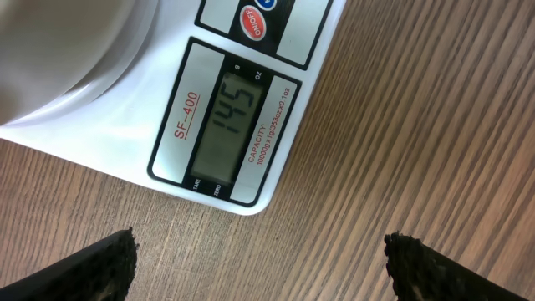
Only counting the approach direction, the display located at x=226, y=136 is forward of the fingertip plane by 5.0 centimetres.
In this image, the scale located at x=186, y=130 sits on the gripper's left.
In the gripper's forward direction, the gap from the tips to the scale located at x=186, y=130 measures 4.8 centimetres.
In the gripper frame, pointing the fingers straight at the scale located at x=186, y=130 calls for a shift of 3.7 centimetres left and 2.5 centimetres up.
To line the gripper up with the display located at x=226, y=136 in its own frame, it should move 2.0 centimetres left and 2.1 centimetres up.
